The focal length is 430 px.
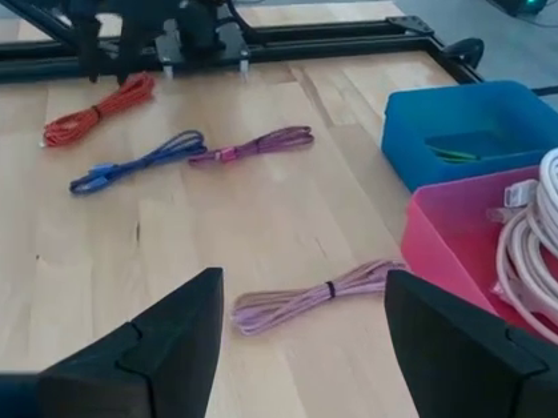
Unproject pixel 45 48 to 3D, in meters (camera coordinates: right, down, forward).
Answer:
(-0.316, -0.218, 0.577)

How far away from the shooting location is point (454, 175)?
0.428 m

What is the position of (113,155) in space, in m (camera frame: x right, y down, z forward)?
(-0.185, -0.060, 0.478)

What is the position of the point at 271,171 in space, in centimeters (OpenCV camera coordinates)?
(-0.9, -4.2, 48.2)

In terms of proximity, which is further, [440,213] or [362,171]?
[362,171]

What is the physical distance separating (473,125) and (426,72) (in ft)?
0.474

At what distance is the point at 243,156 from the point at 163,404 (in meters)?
0.441

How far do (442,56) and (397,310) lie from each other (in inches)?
26.34

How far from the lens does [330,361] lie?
336mm

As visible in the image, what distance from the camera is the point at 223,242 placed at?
1.335 ft

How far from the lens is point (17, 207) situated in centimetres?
41.5

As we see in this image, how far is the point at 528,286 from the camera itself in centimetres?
34.1

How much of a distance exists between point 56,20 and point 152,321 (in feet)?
1.891

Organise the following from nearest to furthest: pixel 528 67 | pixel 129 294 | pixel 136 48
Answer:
pixel 129 294 → pixel 136 48 → pixel 528 67

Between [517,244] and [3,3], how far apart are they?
0.593 metres

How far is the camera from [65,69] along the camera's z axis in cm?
56.3

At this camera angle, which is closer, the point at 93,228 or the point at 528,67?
the point at 93,228

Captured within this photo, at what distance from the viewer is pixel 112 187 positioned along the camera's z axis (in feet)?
1.458

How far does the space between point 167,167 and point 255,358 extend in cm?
23.8

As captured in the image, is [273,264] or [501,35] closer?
[273,264]

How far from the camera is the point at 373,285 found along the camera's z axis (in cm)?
38.1

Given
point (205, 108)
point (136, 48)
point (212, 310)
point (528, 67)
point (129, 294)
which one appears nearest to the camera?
point (212, 310)

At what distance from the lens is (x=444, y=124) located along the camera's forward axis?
547 mm
